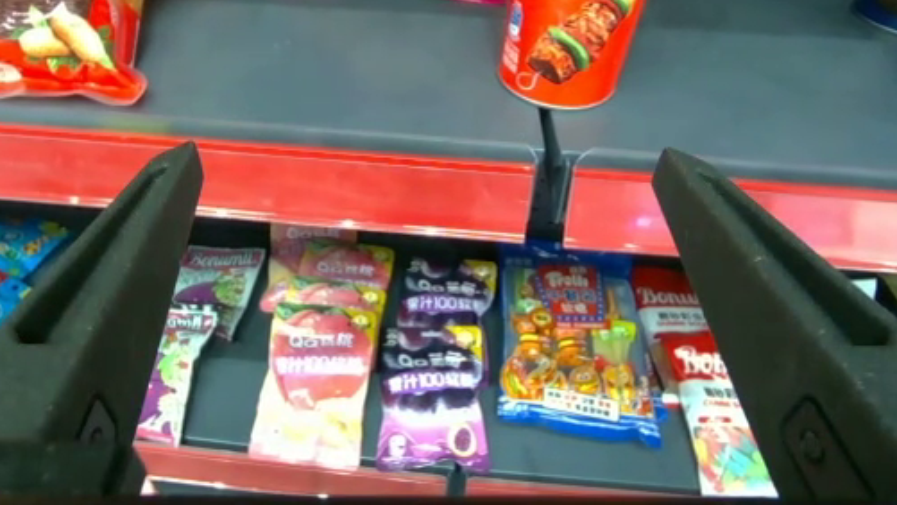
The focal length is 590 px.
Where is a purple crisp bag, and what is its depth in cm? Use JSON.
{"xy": [434, 359], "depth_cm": 65.1}
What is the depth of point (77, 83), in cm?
30.9
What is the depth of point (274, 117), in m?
0.306
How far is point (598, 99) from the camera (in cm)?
31.9
